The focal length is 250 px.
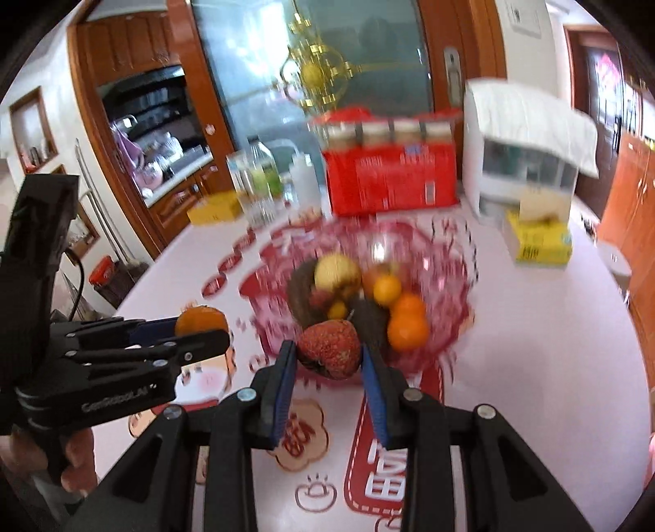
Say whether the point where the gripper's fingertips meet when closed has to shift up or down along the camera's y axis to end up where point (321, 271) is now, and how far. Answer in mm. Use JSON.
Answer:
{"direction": "up", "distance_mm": 51}

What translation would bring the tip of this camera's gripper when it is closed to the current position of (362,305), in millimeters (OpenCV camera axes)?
(39, -9, 164)

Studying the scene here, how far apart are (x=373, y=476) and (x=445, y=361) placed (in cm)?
16.3

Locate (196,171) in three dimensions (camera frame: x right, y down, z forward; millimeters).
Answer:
(-926, -774, 1453)

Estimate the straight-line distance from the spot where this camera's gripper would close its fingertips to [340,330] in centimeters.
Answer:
2.1

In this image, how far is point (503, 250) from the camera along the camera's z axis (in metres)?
0.385

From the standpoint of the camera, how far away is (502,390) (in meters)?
0.228

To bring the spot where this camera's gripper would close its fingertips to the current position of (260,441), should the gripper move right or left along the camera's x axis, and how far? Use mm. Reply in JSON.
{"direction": "left", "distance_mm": 23}

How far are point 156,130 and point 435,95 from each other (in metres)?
2.142

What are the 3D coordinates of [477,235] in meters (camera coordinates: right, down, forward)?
(0.295, -0.092, 0.425)

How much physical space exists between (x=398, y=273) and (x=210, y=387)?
12.04 inches

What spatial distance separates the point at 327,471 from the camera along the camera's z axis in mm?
212

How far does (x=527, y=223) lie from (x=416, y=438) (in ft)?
1.507

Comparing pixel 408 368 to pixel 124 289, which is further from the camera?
pixel 124 289

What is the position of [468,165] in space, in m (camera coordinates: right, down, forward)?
(0.296, -0.246, 0.427)

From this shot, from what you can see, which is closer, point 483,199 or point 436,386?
point 436,386

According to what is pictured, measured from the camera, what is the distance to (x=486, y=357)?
0.264 metres

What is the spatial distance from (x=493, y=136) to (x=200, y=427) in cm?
47.4

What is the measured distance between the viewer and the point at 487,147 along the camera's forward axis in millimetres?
330

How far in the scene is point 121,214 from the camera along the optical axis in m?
1.041

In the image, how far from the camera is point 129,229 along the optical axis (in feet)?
3.625

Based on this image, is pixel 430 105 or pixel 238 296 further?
pixel 430 105

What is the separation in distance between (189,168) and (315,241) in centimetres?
156.0

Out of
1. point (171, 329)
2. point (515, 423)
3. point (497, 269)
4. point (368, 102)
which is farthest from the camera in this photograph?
point (368, 102)

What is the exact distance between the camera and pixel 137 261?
1.294 m

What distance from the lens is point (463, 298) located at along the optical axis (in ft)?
0.835

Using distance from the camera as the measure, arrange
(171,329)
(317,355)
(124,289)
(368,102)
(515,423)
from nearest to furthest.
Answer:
(317,355), (171,329), (515,423), (368,102), (124,289)
